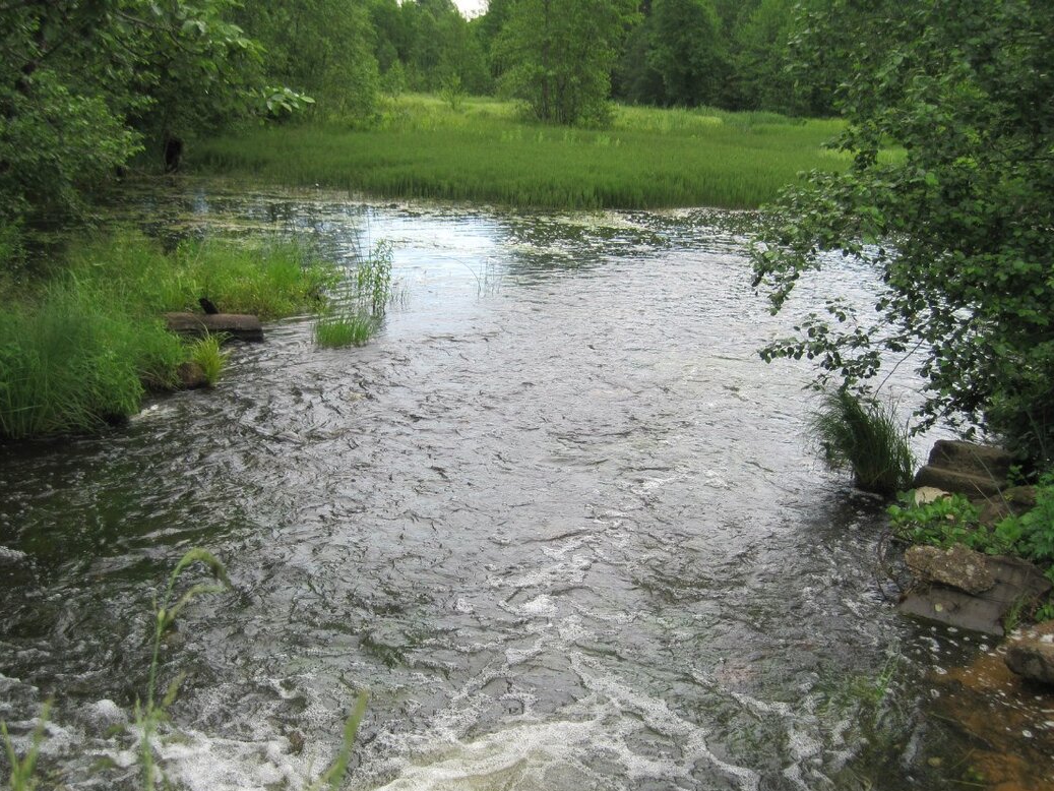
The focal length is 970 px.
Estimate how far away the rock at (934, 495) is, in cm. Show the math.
Opposite edges: (913, 502), (949, 494)
True size ≈ 28.5 cm
Apparent size = √((949 − 913)² + (502 − 494)²) = 37 px
Depth = focal length × true size ÷ apparent size = 970 × 28.5 ÷ 37 = 747.2 cm
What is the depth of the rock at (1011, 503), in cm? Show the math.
Opposite edges: (979, 515), (1036, 491)
True size ≈ 42.9 cm
Apparent size = √((1036 − 979)² + (515 − 491)²) = 62 px
Depth = focal length × true size ÷ apparent size = 970 × 42.9 ÷ 62 = 671.2 cm
